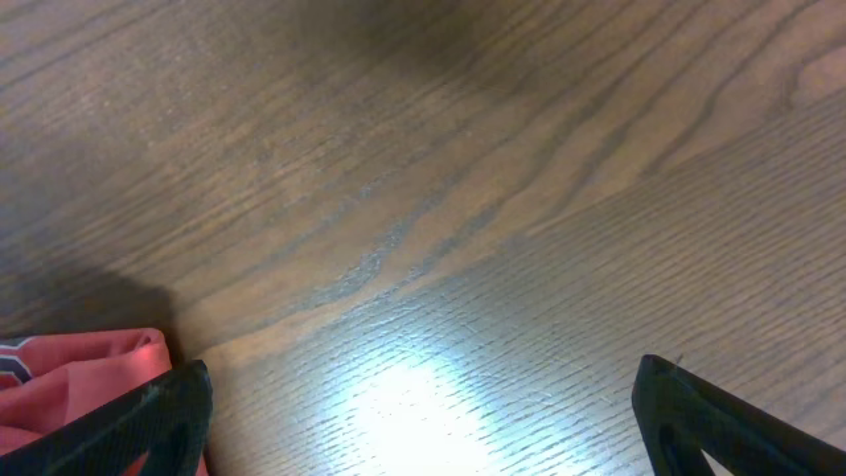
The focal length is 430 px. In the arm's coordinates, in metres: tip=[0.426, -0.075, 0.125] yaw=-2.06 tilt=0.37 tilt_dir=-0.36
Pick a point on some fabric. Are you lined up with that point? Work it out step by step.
Fabric: at (66, 372)
Going straight down, the gripper lands at: (432, 285)
Error right in the picture: about -0.197 m
Error up in the picture: about -0.048 m
Picture right, in the arm's axes = (cos(yaw), sin(yaw)) = (cos(-2.06), sin(-2.06)) = (-0.470, -0.883)
Picture up, in the arm's axes = (-sin(yaw), cos(yaw)) = (0.883, -0.470)
Move = error right * picture right + error up * picture up = -0.197 * (-0.470, -0.883) + (-0.048) * (0.883, -0.470) = (0.050, 0.197) m
Target = tip + move = (0.426, -0.075) + (0.050, 0.197) = (0.476, 0.122) m
Length of the move = sqrt(0.050^2 + 0.197^2) = 0.203 m
Lined up (within 0.02 m)? 0.203 >= 0.02, so no
